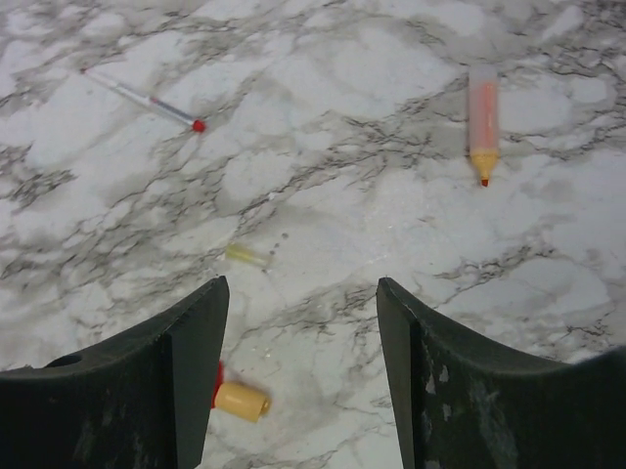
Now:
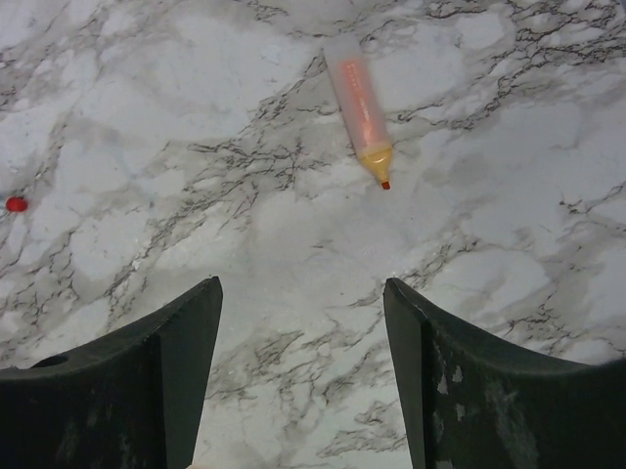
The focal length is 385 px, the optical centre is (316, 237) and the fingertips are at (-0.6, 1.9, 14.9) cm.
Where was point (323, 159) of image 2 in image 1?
[444, 154]
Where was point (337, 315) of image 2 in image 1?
[423, 280]
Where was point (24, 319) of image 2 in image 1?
[167, 216]
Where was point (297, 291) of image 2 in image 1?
[395, 252]
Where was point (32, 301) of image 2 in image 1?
[179, 203]
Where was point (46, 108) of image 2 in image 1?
[244, 65]
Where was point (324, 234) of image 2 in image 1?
[429, 212]
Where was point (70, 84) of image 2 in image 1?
[269, 53]
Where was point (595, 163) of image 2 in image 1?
out of view
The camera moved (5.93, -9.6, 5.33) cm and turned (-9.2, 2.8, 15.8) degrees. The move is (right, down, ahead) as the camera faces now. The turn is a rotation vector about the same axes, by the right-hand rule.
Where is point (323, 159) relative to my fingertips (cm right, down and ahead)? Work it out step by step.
In image 1: (444, 154)
Lens distortion: small
With the camera's turn undone = (444, 154) rotated by (9.2, -2.8, -15.8) degrees = (393, 58)
Disparity in y = 58 - 159 = -101 px
Pixels from centre = 58 - 237 = -179 px
Depth = (focal length * move down - pixels from centre * move ahead) / disparity = (385 * (-9.6) - (-179) * 5.33) / (-101) = (-3696 - (-954.07)) / (-101) = -2741.93 / (-101) = 27.1 cm
Right of the camera = (x - centre x) * depth / focal length = (323 - 316) * 27.1 / 385 = 0.5 cm
Down from the camera = (y - centre y) * depth / focal length = (159 - 237) * 27.1 / 385 = -5.5 cm
From the fingertips = (right, down, depth) - fingertips = (0.5, -5.5, 27.1) - (-0.6, 1.9, 14.9) = (1.1, -7.4, 12.2) cm
Between the fingers? no
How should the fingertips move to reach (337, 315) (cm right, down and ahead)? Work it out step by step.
In image 1: (423, 280)
Lens distortion: small
With the camera's turn undone = (423, 280) rotated by (9.2, -2.8, -15.8) degrees = (402, 191)
Disparity in y = 191 - 315 = -124 px
Pixels from centre = 191 - 237 = -46 px
Depth = (focal length * move down - pixels from centre * move ahead) / disparity = (385 * (-9.6) - (-46) * 5.33) / (-124) = (-3696 - (-245.18)) / (-124) = -3450.82 / (-124) = 27.8 cm
Right of the camera = (x - centre x) * depth / focal length = (337 - 316) * 27.8 / 385 = 1.5 cm
Down from the camera = (y - centre y) * depth / focal length = (315 - 237) * 27.8 / 385 = 5.6 cm
From the fingertips = (right, down, depth) - fingertips = (1.5, 5.6, 27.8) - (-0.6, 1.9, 14.9) = (2.1, 3.7, 12.9) cm
Between the fingers? no
